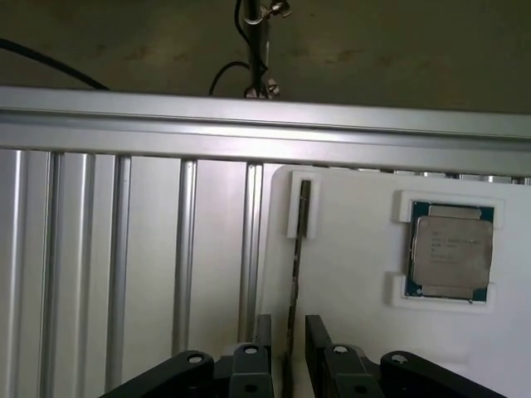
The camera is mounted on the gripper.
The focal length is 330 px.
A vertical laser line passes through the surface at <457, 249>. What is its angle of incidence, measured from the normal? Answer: 3 degrees
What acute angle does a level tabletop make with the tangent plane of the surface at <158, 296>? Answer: 0 degrees
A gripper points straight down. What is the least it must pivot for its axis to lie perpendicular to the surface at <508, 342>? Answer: 1 degree
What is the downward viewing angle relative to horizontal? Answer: 89 degrees
